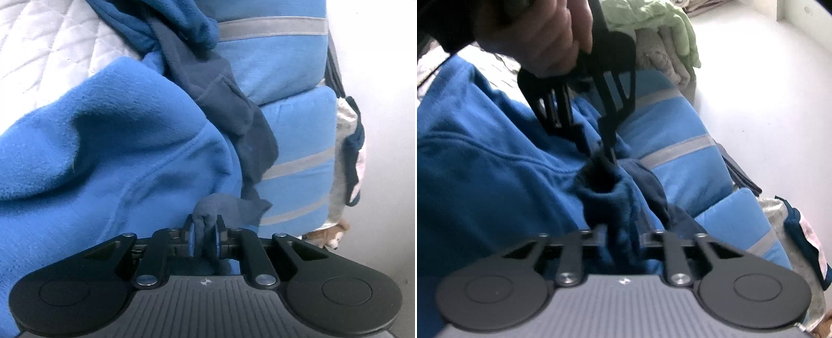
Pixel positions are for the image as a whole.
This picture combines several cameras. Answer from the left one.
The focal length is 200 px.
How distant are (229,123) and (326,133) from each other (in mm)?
319

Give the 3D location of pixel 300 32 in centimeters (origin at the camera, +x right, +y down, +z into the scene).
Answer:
(18.7, -27.3, 30.8)

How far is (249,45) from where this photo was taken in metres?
0.326

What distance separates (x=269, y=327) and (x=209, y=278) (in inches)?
1.04

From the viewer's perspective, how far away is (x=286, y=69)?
360mm

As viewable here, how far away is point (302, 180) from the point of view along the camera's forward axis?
481mm

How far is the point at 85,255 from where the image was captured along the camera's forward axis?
2.61 inches

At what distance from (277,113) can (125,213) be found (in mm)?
378

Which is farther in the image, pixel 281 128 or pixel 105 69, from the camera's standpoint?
pixel 281 128

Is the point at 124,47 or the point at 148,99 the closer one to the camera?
the point at 148,99

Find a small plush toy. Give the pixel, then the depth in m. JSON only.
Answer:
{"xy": [332, 234], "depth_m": 0.691}

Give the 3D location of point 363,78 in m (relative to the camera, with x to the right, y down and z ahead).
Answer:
(0.629, -0.368, 0.577)

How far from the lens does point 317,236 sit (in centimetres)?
63.2

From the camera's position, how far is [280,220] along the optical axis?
54.5 cm

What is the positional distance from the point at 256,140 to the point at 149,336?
359mm

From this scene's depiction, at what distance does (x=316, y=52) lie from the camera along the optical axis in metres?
0.343

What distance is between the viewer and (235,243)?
0.094 meters

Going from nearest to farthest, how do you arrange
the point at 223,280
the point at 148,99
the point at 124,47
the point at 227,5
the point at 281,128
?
1. the point at 223,280
2. the point at 148,99
3. the point at 124,47
4. the point at 227,5
5. the point at 281,128

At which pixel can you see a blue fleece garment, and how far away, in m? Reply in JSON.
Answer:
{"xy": [103, 135], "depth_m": 0.100}
